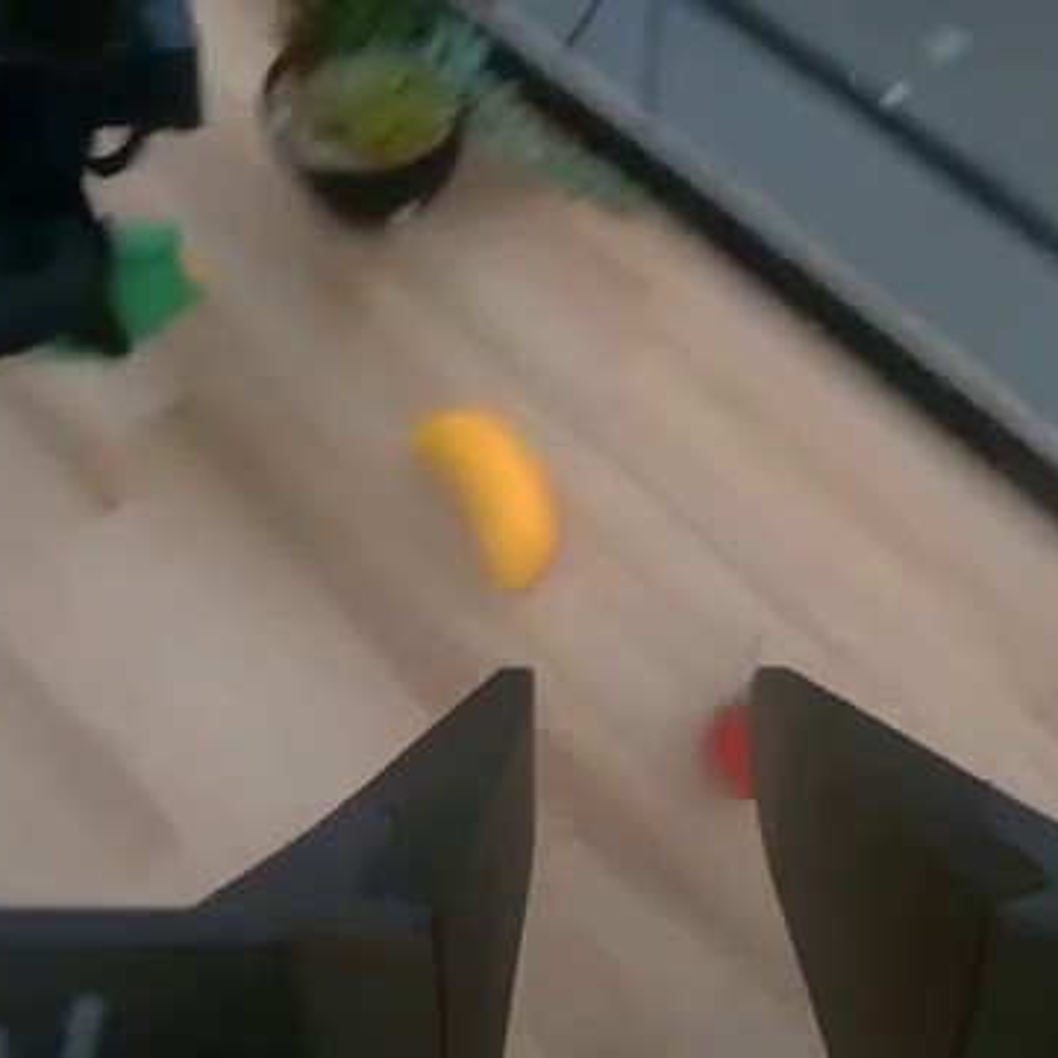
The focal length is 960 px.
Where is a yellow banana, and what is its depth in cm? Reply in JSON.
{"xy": [471, 445], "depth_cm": 43.3}
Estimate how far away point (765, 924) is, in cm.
39.7
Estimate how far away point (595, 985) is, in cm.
38.5
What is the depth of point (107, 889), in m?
0.386
